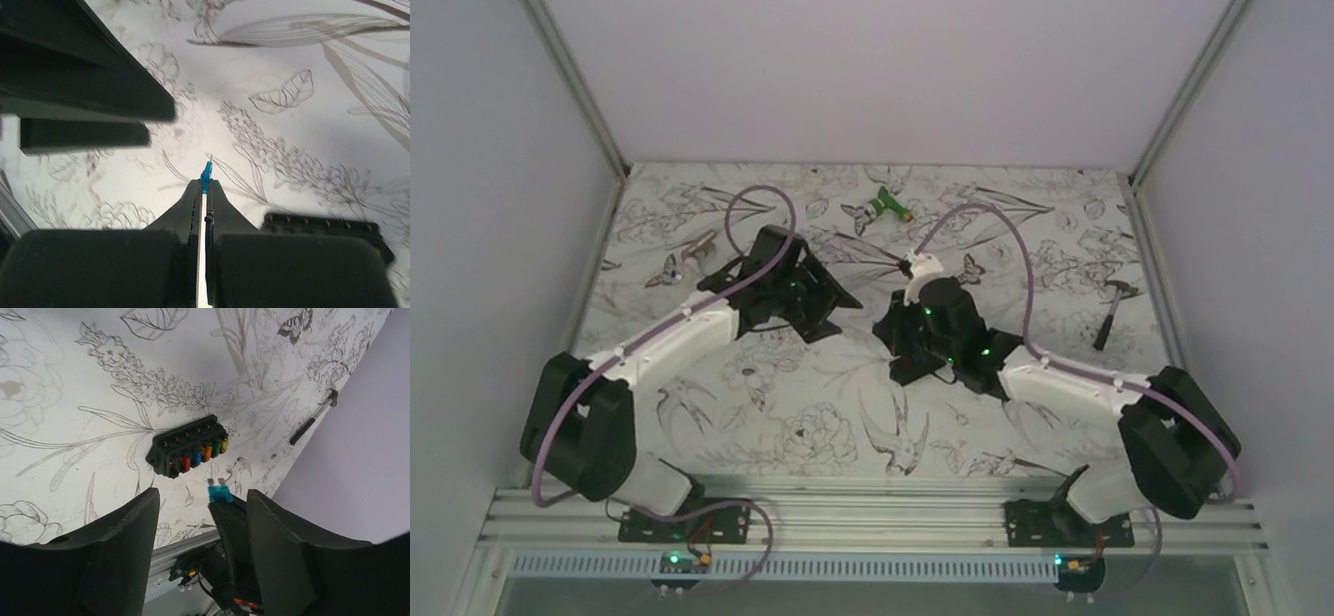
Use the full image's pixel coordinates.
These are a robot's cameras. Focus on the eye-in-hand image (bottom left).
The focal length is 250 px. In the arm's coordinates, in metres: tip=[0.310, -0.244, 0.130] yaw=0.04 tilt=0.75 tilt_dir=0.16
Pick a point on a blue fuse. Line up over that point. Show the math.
Blue fuse: pixel (219, 494)
Where the gripper would land: (99, 408)
Offset right in the image ≈ 0.029 m
Offset up in the image ≈ -0.033 m
Image right, in the arm's axes = (cos(yaw), sin(yaw)) = (cos(0.04), sin(0.04)) = (0.999, 0.040)
Image up, in the arm's axes = (-sin(yaw), cos(yaw)) = (-0.040, 0.999)
Move = offset right * image right + offset up * image up = 0.029 * (0.999, 0.040) + (-0.033) * (-0.040, 0.999) = (0.030, -0.032) m
New position = tip + move = (0.310, -0.244) + (0.030, -0.032) = (0.340, -0.276) m
Length of the move = sqrt(0.030^2 + (-0.032)^2) = 0.044 m
Lined up already (within 0.02 m)? 0.044 >= 0.02, so no
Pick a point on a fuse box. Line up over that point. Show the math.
Fuse box: pixel (187, 447)
Where the gripper would land: (99, 408)
Offset right in the image ≈ 0.070 m
Offset up in the image ≈ -0.070 m
Image right, in the arm's axes = (cos(yaw), sin(yaw)) = (cos(0.04), sin(0.04)) = (0.999, 0.040)
Image up, in the arm's axes = (-sin(yaw), cos(yaw)) = (-0.040, 0.999)
Move = offset right * image right + offset up * image up = 0.070 * (0.999, 0.040) + (-0.070) * (-0.040, 0.999) = (0.073, -0.067) m
New position = tip + move = (0.310, -0.244) + (0.073, -0.067) = (0.383, -0.311) m
Length of the move = sqrt(0.073^2 + (-0.067)^2) = 0.099 m
Lined up already (within 0.02 m)? 0.099 >= 0.02, so no
